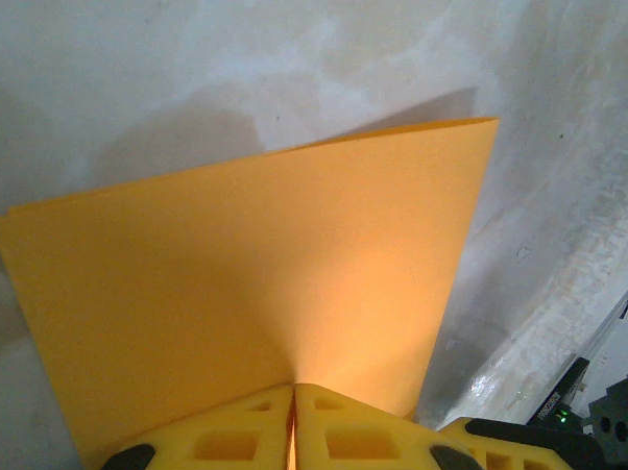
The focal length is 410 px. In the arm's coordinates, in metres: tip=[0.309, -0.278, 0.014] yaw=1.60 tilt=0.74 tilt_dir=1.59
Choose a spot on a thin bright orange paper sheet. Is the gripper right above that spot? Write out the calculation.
Thin bright orange paper sheet: pixel (182, 292)
Going straight down, the gripper lands at: (289, 401)
Gap right in the picture: about -0.023 m
Gap up in the picture: about 0.041 m
Picture right, in the arm's axes = (cos(yaw), sin(yaw)) = (cos(1.60), sin(1.60)) = (-0.029, 1.000)
Picture up, in the arm's axes = (-sin(yaw), cos(yaw)) = (-1.000, -0.029)
Move = gap right * picture right + gap up * picture up = -0.023 * (-0.029, 1.000) + 0.041 * (-1.000, -0.029) = (-0.040, -0.024) m
Goal = tip + move = (0.309, -0.278) + (-0.040, -0.024) = (0.269, -0.302) m
Length of the move = sqrt((-0.040)^2 + (-0.024)^2) = 0.047 m
Lined up (within 0.02 m)? 0.047 >= 0.02, so no
